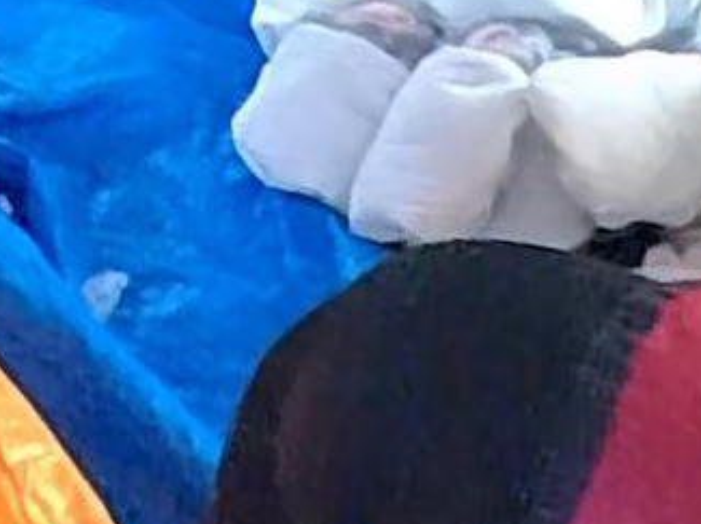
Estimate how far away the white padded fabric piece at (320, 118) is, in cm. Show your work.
Edges: (351, 31), (276, 190)
Actual size ≈ 12.7 cm
Size in pixels = √((351 - 276)² + (190 - 31)²) = 176 px
Focal length ≈ 1570 px
Depth = focal length × actual size / size in pixels = 1570 × 12.7 / 176 = 113.3 cm
